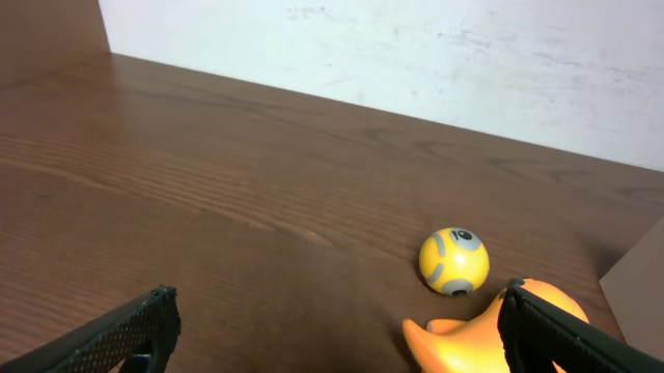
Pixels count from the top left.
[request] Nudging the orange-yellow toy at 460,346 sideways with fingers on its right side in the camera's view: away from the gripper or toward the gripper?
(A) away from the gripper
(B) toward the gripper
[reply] (B)
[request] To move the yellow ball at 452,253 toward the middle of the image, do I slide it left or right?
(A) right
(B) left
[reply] (B)
